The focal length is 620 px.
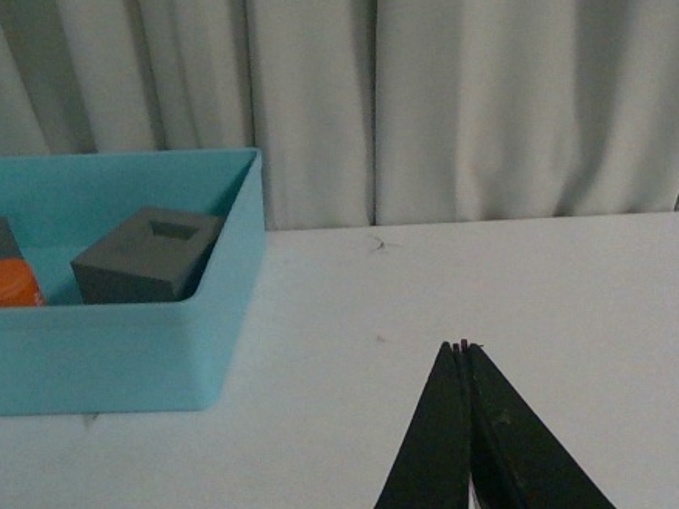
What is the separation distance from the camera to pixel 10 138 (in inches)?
22.53

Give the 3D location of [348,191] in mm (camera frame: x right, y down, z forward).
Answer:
(9, -62, 596)

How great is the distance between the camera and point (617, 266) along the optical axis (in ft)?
1.815

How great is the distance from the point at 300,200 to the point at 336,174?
0.045 meters

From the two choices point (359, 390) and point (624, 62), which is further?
point (624, 62)

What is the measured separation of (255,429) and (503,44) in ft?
1.187

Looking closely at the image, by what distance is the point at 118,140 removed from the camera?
0.562 metres

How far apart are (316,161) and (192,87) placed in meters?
0.127

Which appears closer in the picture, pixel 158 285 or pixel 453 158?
pixel 158 285

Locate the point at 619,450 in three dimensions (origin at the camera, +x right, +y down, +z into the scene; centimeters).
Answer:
(18.2, 12.8, 39.4)

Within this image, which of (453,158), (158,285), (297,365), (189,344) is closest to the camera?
(189,344)

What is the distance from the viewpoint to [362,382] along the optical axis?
1.508 feet

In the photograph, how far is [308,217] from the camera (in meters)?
0.615

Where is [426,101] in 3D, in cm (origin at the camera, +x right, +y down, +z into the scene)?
(7.5, -13.3, 52.5)

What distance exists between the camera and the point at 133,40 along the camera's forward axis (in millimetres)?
518

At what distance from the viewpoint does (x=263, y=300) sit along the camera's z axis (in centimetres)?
54.6

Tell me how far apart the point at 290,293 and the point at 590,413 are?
265 millimetres

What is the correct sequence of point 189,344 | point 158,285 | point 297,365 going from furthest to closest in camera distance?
1. point 297,365
2. point 158,285
3. point 189,344

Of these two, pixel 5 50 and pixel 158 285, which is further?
pixel 5 50

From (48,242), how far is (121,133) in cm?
14.7

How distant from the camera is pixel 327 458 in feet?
1.340

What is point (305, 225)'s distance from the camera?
62.1 cm

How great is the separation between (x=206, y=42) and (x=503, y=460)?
0.486 metres
